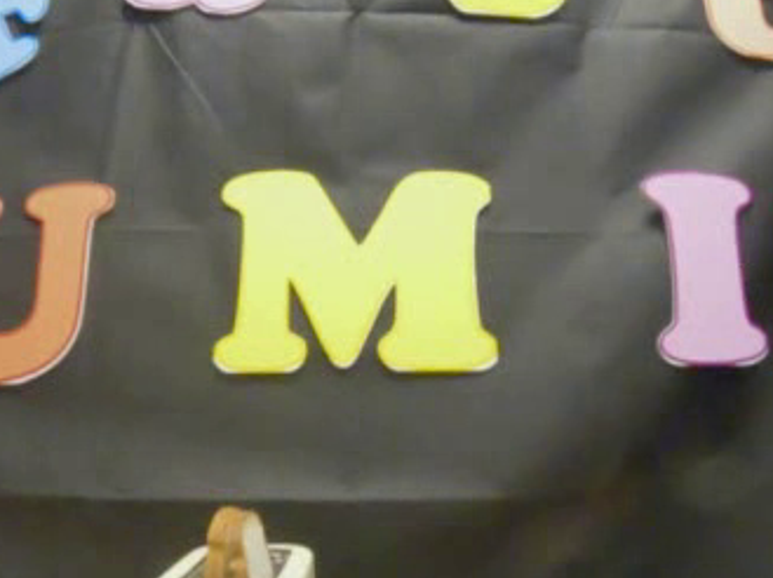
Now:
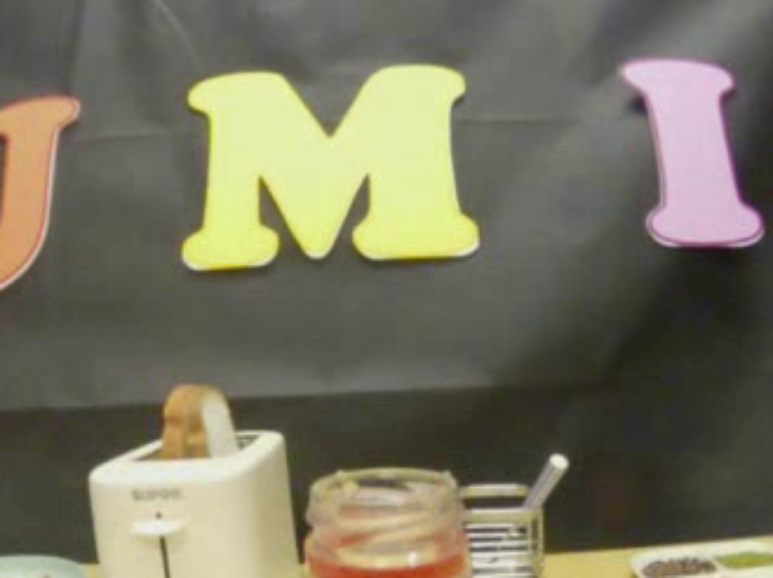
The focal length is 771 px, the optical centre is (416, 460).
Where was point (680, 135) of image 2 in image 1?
[695, 252]
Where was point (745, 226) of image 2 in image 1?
[752, 345]
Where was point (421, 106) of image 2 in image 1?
[448, 216]
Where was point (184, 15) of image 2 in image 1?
[218, 102]
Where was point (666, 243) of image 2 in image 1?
[675, 362]
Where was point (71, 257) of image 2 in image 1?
[105, 350]
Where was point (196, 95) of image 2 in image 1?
[229, 191]
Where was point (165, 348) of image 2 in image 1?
[194, 446]
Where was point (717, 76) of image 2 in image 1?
[735, 190]
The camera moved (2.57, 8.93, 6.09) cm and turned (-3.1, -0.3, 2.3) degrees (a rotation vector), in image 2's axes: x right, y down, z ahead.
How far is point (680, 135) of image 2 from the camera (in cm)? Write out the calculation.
Match in image 1: (695, 252)
Lens distortion: too large to triangulate
Estimated depth ≈ 85.4 cm
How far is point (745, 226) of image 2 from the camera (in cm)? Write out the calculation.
Match in image 1: (752, 345)
Lens distortion: too large to triangulate
Estimated depth ≈ 86.6 cm
